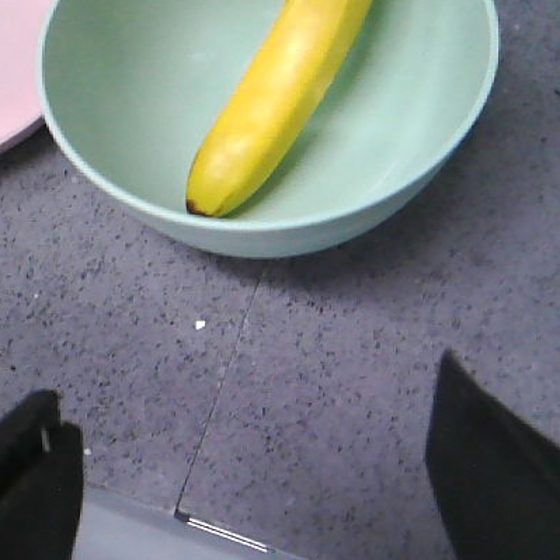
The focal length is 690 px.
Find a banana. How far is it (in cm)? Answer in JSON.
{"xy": [291, 72], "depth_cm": 33.3}
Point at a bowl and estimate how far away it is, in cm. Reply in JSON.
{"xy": [160, 20], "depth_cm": 37.1}
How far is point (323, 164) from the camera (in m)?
0.37
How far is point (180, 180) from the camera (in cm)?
35.7
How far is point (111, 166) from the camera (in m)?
0.32
